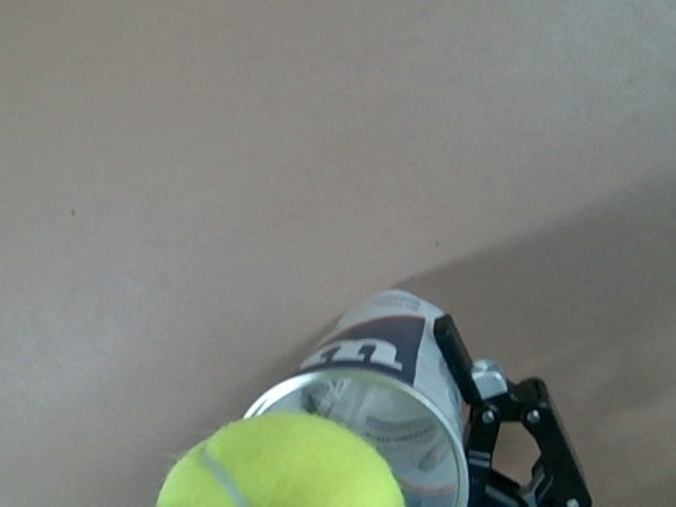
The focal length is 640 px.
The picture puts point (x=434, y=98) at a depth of 381 mm.
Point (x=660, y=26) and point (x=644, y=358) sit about 187 mm from each other.
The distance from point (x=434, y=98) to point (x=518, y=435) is 212 mm.
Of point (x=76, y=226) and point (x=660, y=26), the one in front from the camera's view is point (x=660, y=26).
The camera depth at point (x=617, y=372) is 380 mm.
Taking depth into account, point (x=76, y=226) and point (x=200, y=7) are 162 mm apart.
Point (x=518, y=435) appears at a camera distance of 391 mm.
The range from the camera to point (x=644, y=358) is 377 mm.
